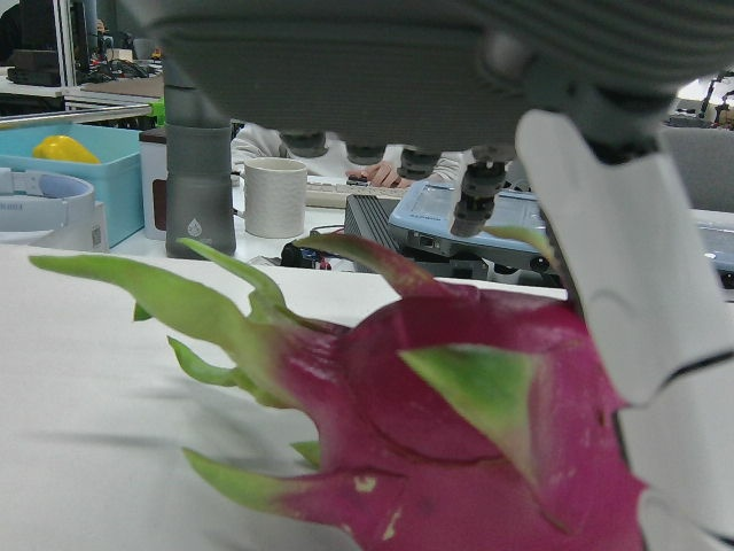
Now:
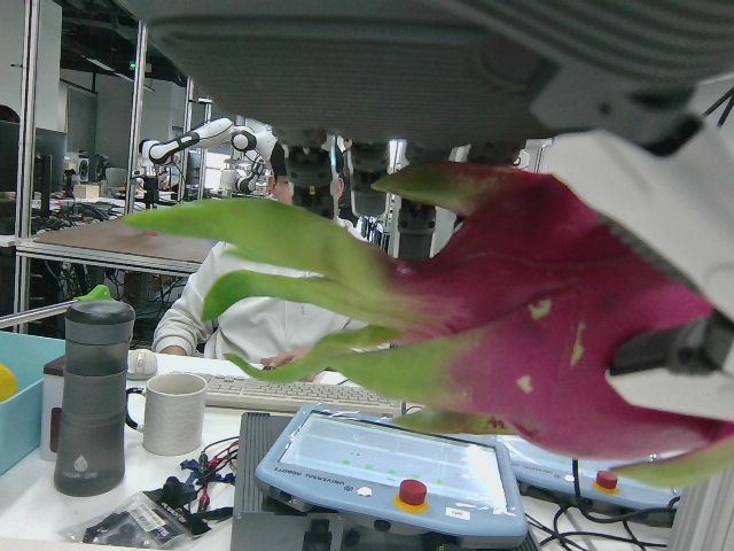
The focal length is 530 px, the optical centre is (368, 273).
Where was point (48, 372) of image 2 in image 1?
[146, 139]
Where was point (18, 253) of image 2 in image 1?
[67, 103]
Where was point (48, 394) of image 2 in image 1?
[148, 166]
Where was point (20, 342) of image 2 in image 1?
[99, 134]
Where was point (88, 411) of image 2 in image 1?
[197, 169]
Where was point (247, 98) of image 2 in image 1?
on the gripper
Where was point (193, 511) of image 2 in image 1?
hidden
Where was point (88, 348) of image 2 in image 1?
[191, 93]
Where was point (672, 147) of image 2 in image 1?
on the gripper
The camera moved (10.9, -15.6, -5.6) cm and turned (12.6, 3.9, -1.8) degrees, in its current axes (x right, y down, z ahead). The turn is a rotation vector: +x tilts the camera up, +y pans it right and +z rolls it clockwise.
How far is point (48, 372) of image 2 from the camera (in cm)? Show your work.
Same point in image 1: (146, 139)
Lens distortion: small
Corrected for the turn = (146, 139) rotated by (-12.6, -3.9, 1.8) degrees = (113, 249)
Disparity in y = 249 − 372 = -123 px
Pixels from centre = 249 − 273 = -24 px
Depth = (focal length × move down − pixels from centre × move ahead) ÷ disparity = (530 × (-15.6) − (-24) × (-5.6)) ÷ (-123) = (-8268 − 134.4) ÷ (-123) = -8402.4 ÷ (-123) = 68.3 cm
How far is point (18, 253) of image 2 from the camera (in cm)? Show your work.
Same point in image 1: (67, 103)
Lens distortion: small
Corrected for the turn = (67, 103) rotated by (-12.6, -3.9, 1.8) degrees = (37, 211)
Disparity in y = 211 − 253 = -42 px
Pixels from centre = 211 − 273 = -62 px
Depth = (focal length × move down − pixels from centre × move ahead) ÷ disparity = (530 × (-15.6) − (-62) × (-5.6)) ÷ (-42) = (-8268 − 347.2) ÷ (-42) = -8615.2 ÷ (-42) = 205.1 cm
